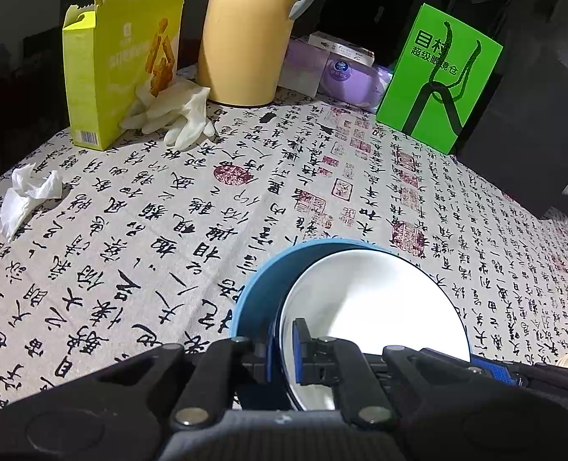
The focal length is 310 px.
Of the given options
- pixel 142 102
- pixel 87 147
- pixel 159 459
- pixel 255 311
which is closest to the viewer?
pixel 159 459

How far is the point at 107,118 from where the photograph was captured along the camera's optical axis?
0.308 meters

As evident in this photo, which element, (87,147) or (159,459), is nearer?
(159,459)

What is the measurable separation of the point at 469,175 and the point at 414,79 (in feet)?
0.724

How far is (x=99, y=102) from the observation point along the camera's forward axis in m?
0.282

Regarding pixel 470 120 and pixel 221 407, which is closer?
pixel 221 407

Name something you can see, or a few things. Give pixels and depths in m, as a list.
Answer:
- calligraphy-cloth table [202, 204]: 0.303 m

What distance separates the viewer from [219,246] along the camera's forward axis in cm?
27.1

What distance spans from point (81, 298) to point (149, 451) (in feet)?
0.672

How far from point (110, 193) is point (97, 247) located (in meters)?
0.071

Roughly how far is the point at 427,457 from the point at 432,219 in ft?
1.305

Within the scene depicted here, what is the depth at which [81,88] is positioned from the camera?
26.5cm

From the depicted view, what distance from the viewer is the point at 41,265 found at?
206 mm

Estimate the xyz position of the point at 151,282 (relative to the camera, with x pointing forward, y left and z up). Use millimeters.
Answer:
(229, 104, -40)

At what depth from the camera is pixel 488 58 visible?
439 mm

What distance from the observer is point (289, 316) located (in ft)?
0.485

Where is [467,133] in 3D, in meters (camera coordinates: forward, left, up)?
(0.572, -0.395, 0.216)

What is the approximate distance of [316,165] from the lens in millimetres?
407
